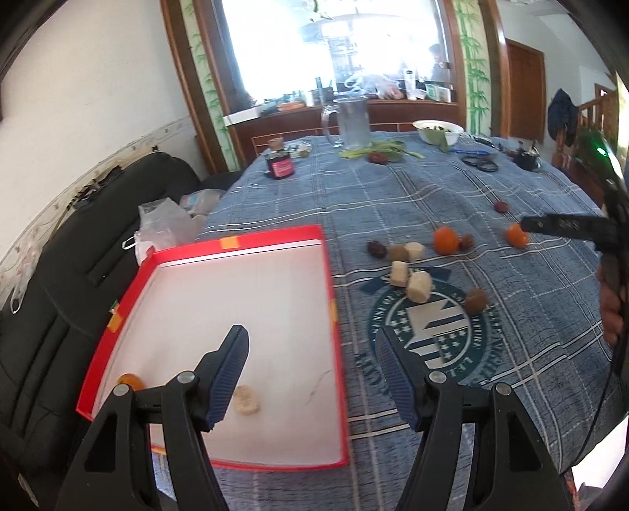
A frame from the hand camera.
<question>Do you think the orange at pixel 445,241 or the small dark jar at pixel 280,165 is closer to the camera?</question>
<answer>the orange</answer>
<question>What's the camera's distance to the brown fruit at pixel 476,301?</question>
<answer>18.4 cm</answer>
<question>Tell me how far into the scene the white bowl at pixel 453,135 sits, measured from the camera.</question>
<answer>49.8 cm</answer>
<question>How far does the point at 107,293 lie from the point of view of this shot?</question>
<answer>68.8 cm</answer>
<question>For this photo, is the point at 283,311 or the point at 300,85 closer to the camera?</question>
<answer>the point at 283,311</answer>
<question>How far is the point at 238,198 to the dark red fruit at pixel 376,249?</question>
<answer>31.1 cm</answer>
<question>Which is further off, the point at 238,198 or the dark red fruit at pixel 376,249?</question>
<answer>the point at 238,198</answer>
